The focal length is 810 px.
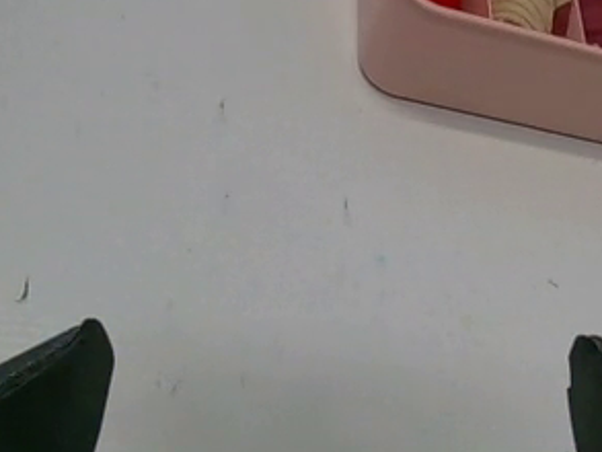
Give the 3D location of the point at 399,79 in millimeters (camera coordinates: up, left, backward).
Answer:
(84, -57, -461)

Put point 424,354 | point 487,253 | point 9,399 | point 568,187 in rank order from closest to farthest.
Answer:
1. point 9,399
2. point 424,354
3. point 487,253
4. point 568,187

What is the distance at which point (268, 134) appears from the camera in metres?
0.44

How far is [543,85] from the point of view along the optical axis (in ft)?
1.49

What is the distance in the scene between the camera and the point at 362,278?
41.6cm

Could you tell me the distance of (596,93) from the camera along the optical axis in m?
0.46

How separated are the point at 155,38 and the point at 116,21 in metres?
0.02

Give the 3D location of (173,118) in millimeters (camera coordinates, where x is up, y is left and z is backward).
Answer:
(56, 66, -433)

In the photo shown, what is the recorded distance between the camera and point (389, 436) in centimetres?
37.9

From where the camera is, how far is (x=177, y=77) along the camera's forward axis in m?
0.45

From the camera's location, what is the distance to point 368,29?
459 millimetres

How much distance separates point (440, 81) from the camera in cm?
45.7

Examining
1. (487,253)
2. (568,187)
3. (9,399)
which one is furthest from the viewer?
(568,187)

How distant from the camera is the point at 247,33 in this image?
474 millimetres

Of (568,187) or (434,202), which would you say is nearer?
(434,202)

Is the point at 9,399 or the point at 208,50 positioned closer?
the point at 9,399

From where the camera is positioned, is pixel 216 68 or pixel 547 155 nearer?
pixel 216 68

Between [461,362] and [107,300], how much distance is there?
17.7 centimetres

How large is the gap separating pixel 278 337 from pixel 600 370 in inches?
10.65

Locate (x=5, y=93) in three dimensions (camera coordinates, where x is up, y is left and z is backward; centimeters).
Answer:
(6.5, 14.6, -41.3)

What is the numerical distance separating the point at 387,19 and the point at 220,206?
0.14 metres

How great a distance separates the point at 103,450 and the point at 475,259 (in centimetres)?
21.8

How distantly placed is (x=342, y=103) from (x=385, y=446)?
198 millimetres
